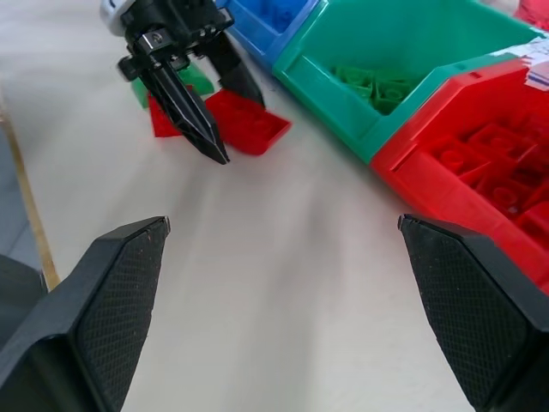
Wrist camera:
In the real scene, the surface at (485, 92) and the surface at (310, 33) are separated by 12.9 centimeters, point to point.
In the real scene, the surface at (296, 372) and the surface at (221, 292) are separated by 5.3 centimeters, point to point.
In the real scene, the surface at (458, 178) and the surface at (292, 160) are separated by 10.6 centimeters, point to point.
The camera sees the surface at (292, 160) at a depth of 24.4 centimeters.
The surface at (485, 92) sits 20.5 centimeters from the camera.
